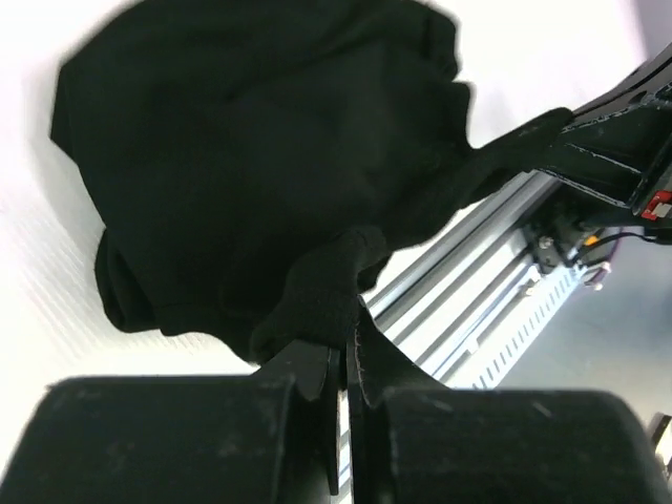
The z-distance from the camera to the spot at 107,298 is 20.2 cm.
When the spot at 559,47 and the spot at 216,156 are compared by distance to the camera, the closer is the spot at 216,156.
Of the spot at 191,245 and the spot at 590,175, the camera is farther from the spot at 590,175.
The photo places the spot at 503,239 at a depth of 39.5 cm.
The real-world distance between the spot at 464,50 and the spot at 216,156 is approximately 26.9 cm.
